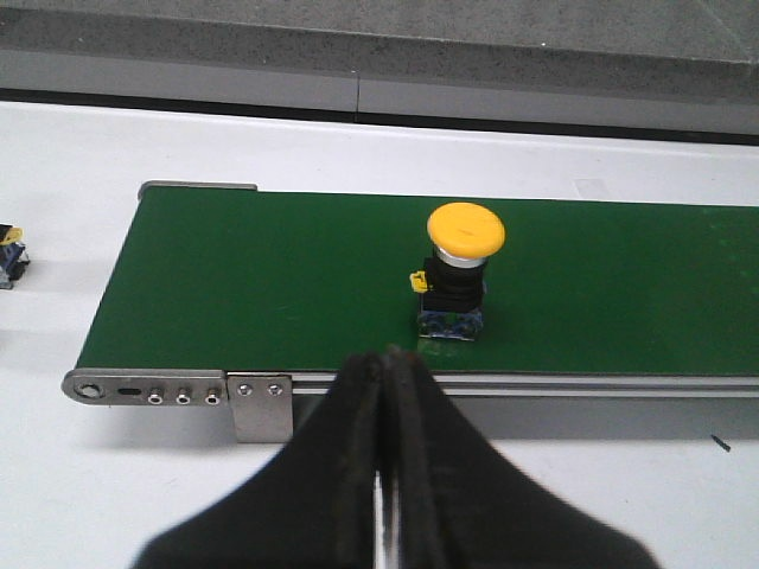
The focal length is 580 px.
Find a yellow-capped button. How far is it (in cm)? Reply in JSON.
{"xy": [465, 230], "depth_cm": 29.2}
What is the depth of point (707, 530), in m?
0.33
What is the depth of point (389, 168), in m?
0.55
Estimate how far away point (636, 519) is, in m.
0.33
